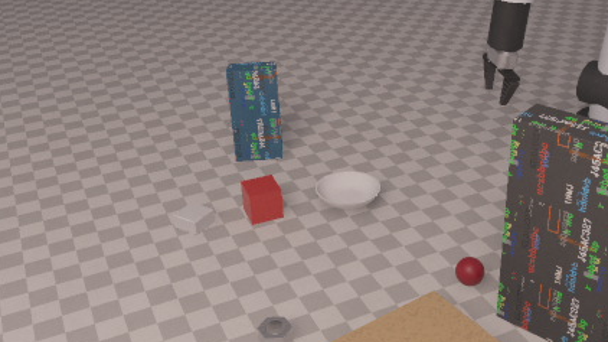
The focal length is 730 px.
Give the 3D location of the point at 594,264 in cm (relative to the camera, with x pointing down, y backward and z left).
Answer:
(10.4, -80.1, -32.3)

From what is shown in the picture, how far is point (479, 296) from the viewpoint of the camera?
975mm

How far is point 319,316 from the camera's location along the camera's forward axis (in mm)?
961

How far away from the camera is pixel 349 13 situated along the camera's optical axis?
6.835 feet

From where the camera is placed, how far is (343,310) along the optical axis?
96.8 cm

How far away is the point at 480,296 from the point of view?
975 millimetres

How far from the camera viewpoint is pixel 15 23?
2151 mm

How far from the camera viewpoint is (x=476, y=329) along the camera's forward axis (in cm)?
84.5

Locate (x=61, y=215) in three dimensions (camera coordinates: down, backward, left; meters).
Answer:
(0.072, -1.217, 0.394)

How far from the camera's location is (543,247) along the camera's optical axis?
84.1 centimetres

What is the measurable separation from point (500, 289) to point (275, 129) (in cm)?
54.5
